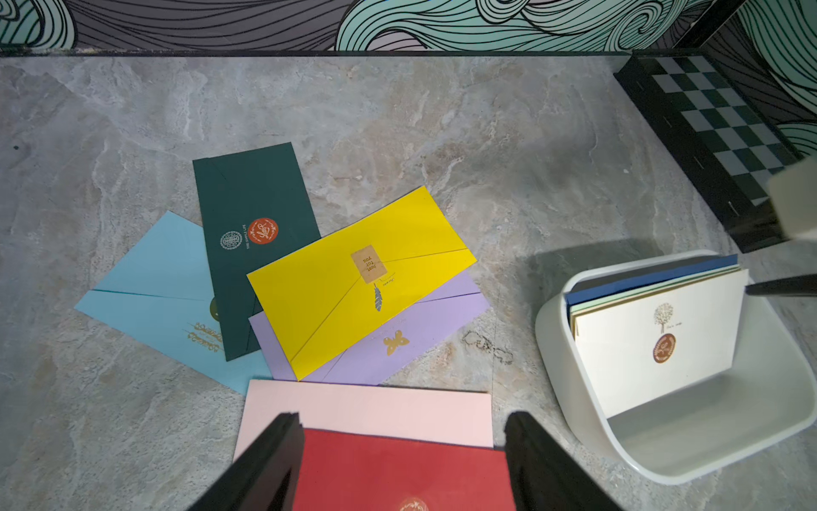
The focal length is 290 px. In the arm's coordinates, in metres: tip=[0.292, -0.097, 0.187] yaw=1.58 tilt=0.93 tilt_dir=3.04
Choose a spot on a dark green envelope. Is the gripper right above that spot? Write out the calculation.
Dark green envelope: pixel (256, 208)
Where the gripper would land: (373, 413)
Error right in the image: about -0.136 m
Error up in the image: about 0.187 m
Image right, in the arm's axes = (cos(yaw), sin(yaw)) = (cos(1.58), sin(1.58)) = (-0.009, 1.000)
Image up, in the arm's axes = (-sin(yaw), cos(yaw)) = (-1.000, -0.009)
Move = error right * image right + error up * image up = -0.136 * (-0.009, 1.000) + 0.187 * (-1.000, -0.009) = (-0.186, -0.138) m
New position = tip + move = (0.292, -0.097) + (-0.186, -0.138) = (0.106, -0.235) m
Distance to move = sqrt((-0.186)^2 + (-0.138)^2) = 0.232 m
Lined up (within 0.02 m)? 0.232 >= 0.02, so no
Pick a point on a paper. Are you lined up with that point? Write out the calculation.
Paper: pixel (432, 416)
Where the gripper would land: (373, 413)
Error right in the image: about 0.054 m
Error up in the image: about -0.002 m
Image right, in the arm's axes = (cos(yaw), sin(yaw)) = (cos(1.58), sin(1.58)) = (-0.009, 1.000)
Image up, in the arm's axes = (-sin(yaw), cos(yaw)) = (-1.000, -0.009)
Move = error right * image right + error up * image up = 0.054 * (-0.009, 1.000) + (-0.002) * (-1.000, -0.009) = (0.002, 0.054) m
New position = tip + move = (0.292, -0.097) + (0.002, 0.054) = (0.294, -0.043) m
Distance to move = sqrt(0.002^2 + 0.054^2) = 0.054 m
Lined up (within 0.02 m)? 0.054 >= 0.02, so no
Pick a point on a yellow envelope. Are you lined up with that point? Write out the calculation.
Yellow envelope: pixel (330, 291)
Where the gripper would land: (373, 413)
Error right in the image: about -0.049 m
Error up in the image: about 0.103 m
Image right, in the arm's axes = (cos(yaw), sin(yaw)) = (cos(1.58), sin(1.58)) = (-0.009, 1.000)
Image up, in the arm's axes = (-sin(yaw), cos(yaw)) = (-1.000, -0.009)
Move = error right * image right + error up * image up = -0.049 * (-0.009, 1.000) + 0.103 * (-1.000, -0.009) = (-0.103, -0.050) m
New position = tip + move = (0.292, -0.097) + (-0.103, -0.050) = (0.189, -0.147) m
Distance to move = sqrt((-0.103)^2 + (-0.050)^2) = 0.114 m
Lined up (within 0.02 m)? 0.114 >= 0.02, so no
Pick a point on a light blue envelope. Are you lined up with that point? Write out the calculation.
Light blue envelope: pixel (151, 299)
Where the gripper would land: (373, 413)
Error right in the image: about -0.215 m
Error up in the image: about 0.091 m
Image right, in the arm's axes = (cos(yaw), sin(yaw)) = (cos(1.58), sin(1.58)) = (-0.009, 1.000)
Image up, in the arm's axes = (-sin(yaw), cos(yaw)) = (-1.000, -0.009)
Move = error right * image right + error up * image up = -0.215 * (-0.009, 1.000) + 0.091 * (-1.000, -0.009) = (-0.089, -0.216) m
New position = tip + move = (0.292, -0.097) + (-0.089, -0.216) = (0.203, -0.313) m
Distance to move = sqrt((-0.089)^2 + (-0.216)^2) = 0.234 m
Lined up (within 0.02 m)? 0.234 >= 0.02, so no
